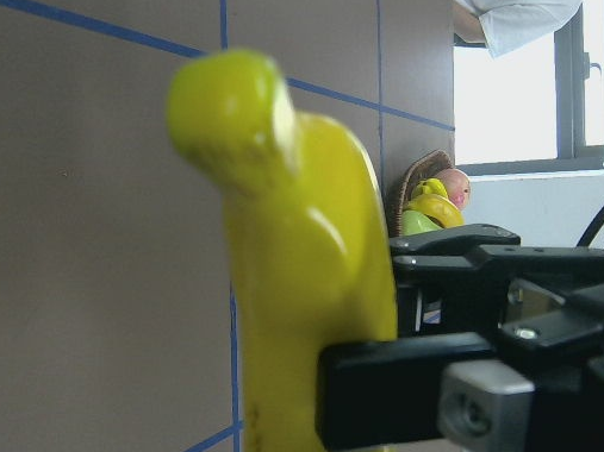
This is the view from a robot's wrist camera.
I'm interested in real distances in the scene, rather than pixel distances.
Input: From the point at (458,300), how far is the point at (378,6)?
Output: Roughly 0.836 m.
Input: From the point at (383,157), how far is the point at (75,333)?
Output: Roughly 0.622 m.
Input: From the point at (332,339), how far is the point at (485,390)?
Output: Roughly 0.033 m.
